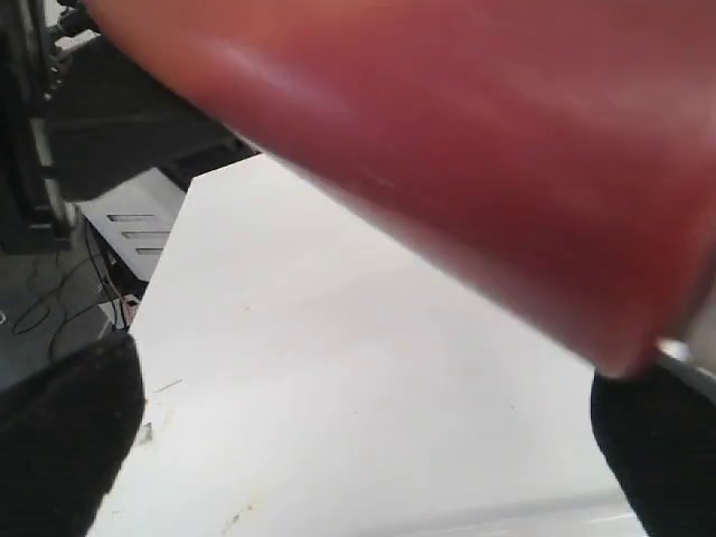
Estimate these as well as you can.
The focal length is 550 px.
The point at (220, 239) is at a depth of 60.8 centimetres.
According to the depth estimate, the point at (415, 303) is 42.0 centimetres from the camera.
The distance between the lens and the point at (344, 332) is 42.0 centimetres.
